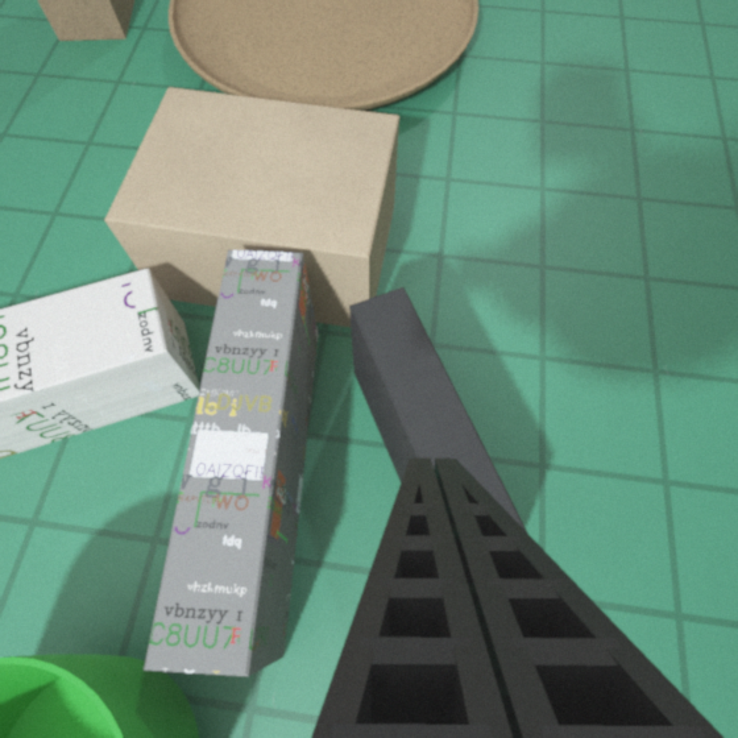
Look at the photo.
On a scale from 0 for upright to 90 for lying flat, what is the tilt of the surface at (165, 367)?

0°

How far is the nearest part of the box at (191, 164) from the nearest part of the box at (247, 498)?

6 mm

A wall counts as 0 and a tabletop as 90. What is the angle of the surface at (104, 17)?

0°

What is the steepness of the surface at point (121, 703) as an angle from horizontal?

88°

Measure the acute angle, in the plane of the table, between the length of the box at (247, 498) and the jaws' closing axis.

87°

